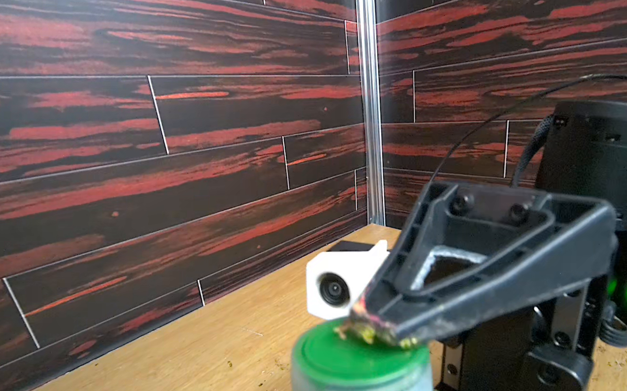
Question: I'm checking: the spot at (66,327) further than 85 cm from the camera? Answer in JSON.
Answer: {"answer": false}

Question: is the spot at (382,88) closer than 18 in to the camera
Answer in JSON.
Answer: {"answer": false}

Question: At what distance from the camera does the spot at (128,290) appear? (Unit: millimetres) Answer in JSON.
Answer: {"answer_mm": 552}

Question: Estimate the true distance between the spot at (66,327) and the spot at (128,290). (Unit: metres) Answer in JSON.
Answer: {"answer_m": 0.084}

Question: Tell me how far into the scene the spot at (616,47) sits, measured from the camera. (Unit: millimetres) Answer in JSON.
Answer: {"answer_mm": 468}

